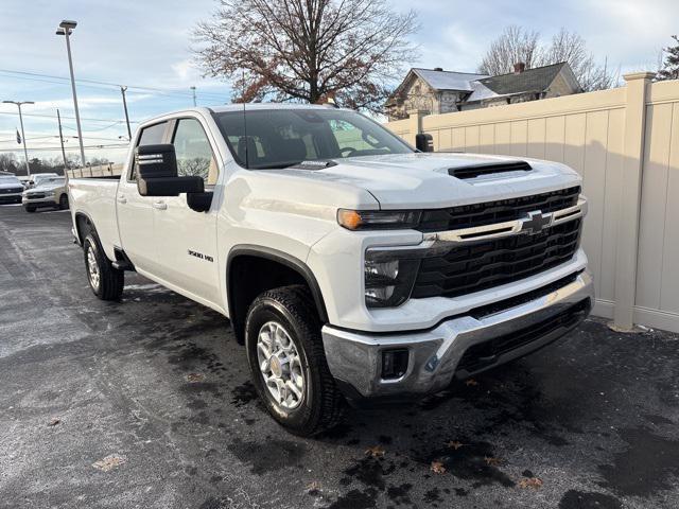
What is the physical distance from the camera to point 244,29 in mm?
20984

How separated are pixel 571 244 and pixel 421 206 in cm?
146

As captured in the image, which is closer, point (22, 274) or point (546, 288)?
point (546, 288)

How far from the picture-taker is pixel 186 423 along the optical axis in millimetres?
3500

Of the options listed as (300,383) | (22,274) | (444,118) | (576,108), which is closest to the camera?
(300,383)

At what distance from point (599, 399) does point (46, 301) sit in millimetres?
6379

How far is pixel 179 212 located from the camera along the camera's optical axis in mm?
4035

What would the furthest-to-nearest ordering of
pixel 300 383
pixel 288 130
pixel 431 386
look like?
1. pixel 288 130
2. pixel 300 383
3. pixel 431 386

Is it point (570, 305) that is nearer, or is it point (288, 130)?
point (570, 305)

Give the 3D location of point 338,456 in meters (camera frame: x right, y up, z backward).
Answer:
(0.00, -1.15, -3.06)

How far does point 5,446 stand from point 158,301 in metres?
3.34

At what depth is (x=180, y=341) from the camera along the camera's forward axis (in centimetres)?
507

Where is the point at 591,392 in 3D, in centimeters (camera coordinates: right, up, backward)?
(175, -96, -373)

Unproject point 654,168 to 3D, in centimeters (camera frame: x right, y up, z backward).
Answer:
(265, 73, -453)

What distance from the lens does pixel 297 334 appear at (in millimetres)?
2924

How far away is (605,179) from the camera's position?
4.86 meters

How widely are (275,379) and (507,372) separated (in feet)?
6.14

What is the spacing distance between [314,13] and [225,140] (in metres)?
18.8

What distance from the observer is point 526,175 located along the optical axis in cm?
308

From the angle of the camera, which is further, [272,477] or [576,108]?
[576,108]

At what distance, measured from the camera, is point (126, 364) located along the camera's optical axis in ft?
14.9

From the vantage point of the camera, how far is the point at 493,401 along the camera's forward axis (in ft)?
12.0

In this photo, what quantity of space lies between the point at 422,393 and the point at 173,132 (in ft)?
10.2
